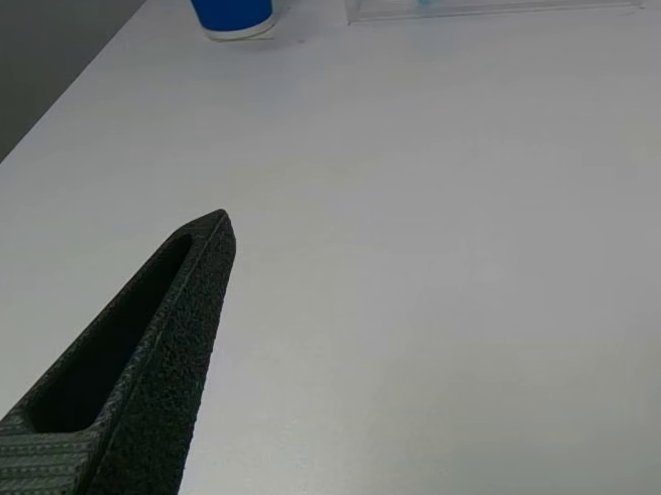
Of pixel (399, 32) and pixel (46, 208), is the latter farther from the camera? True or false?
false

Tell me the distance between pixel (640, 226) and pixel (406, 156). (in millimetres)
It comes to 139 millimetres.

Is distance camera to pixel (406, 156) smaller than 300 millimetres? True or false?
false

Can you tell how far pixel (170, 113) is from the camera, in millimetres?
463 millimetres, roughly.

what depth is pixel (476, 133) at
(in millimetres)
It's 382 millimetres away.

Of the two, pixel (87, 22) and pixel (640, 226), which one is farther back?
Probably pixel (87, 22).

